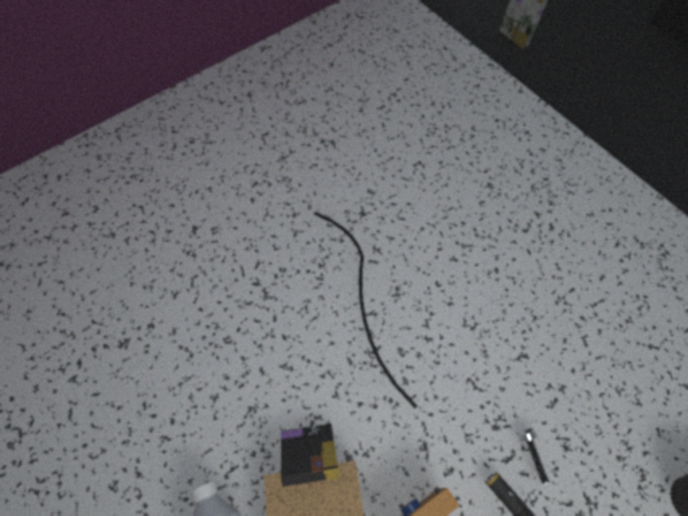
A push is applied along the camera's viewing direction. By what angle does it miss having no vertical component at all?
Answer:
64°.
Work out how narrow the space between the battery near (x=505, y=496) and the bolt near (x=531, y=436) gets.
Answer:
3 cm.
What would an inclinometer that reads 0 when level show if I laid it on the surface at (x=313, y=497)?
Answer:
0°.
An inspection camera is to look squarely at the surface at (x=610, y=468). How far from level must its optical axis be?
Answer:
90°.
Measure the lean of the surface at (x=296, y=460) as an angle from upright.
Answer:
47°.
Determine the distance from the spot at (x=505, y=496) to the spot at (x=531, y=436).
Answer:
8 cm.
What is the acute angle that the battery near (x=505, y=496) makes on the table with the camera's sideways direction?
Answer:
50°.
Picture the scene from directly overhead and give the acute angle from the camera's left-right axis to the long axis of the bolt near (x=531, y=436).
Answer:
77°.
